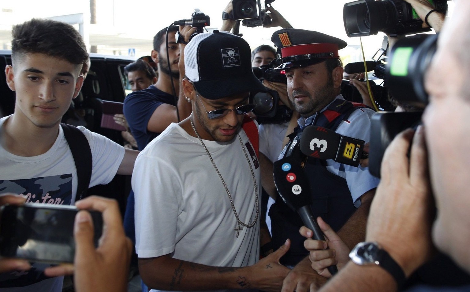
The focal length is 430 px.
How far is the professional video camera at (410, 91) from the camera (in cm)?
96.7
